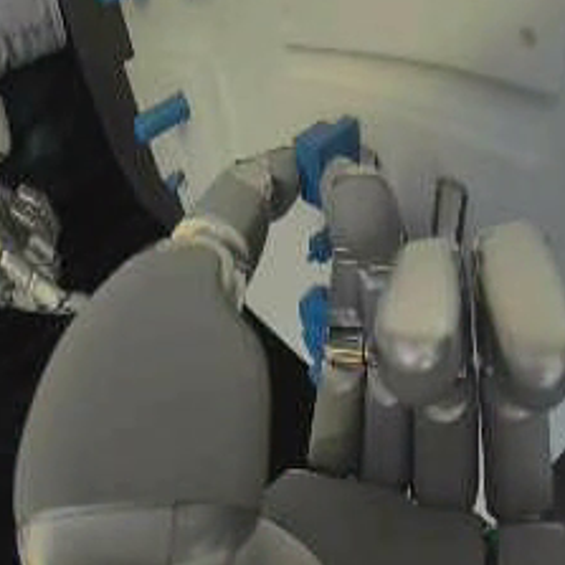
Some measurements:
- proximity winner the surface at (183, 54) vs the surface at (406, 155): the surface at (406, 155)
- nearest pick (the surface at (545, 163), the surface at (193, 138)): the surface at (545, 163)
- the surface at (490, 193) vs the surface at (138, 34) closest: the surface at (490, 193)
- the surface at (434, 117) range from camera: 9.9 cm
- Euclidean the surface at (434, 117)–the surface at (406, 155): 1.7 cm
